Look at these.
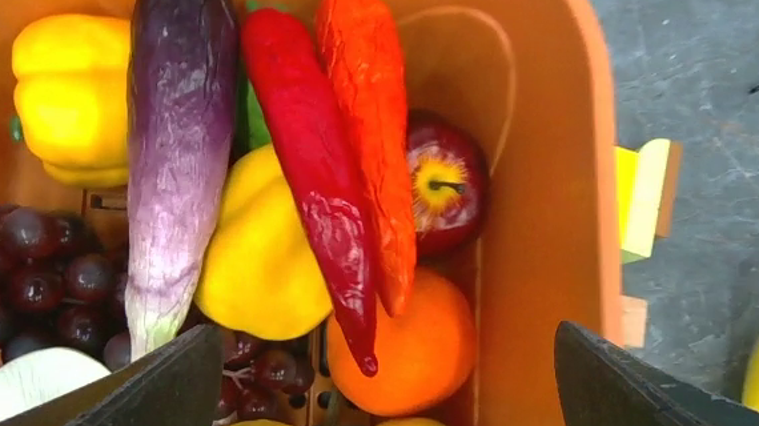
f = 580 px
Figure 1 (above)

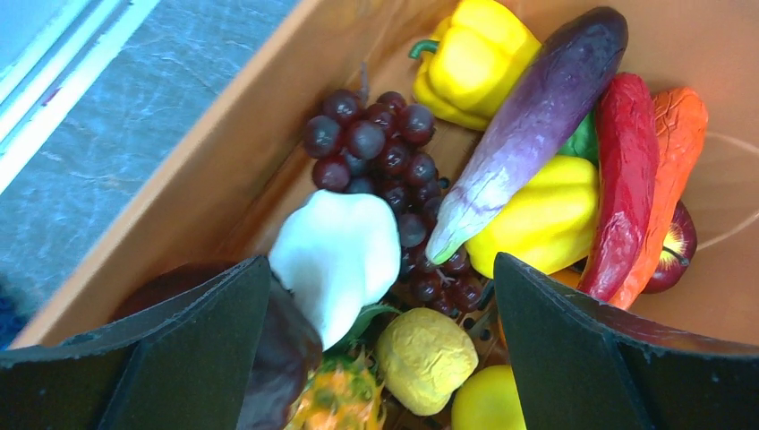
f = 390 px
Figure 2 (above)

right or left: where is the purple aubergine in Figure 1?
left
